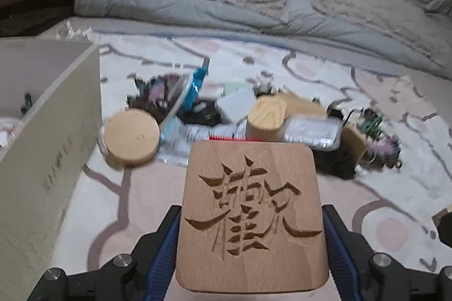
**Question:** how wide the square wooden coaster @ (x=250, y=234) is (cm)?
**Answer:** 6.1 centimetres

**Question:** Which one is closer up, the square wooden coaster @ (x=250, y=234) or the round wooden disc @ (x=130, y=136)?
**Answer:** the square wooden coaster

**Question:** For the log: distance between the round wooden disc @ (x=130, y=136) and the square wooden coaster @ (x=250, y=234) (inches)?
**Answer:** 8.7 inches

